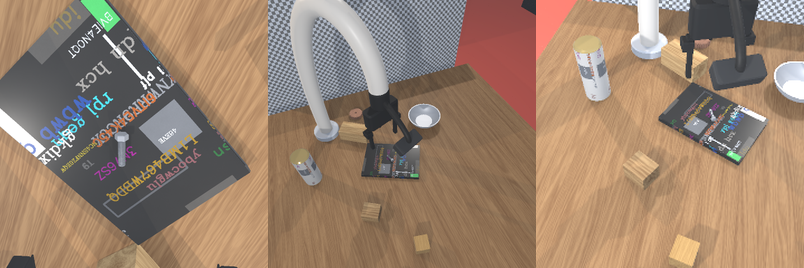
Q1. Could you check if the book near [105, 98] is closer to the camera than 20 inches? (yes/no)
A1. yes

Q2. Next, the distance between the spot at pixel [95, 173] and the book near [105, 98]. Report lengths in inches. Spell it out.
A2. three inches

Q3. depth from camera for the bolt near [122, 147]
Report lengths in inches. Spell it out.
A3. nine inches

Q4. Check whether the distance from the camera to the spot at pixel [95, 173] is below 8 inches. (yes/no)
A4. no

Q5. What's farther from the viewpoint: the spot at pixel [8, 138] or the spot at pixel [56, 4]?
A5. the spot at pixel [8, 138]

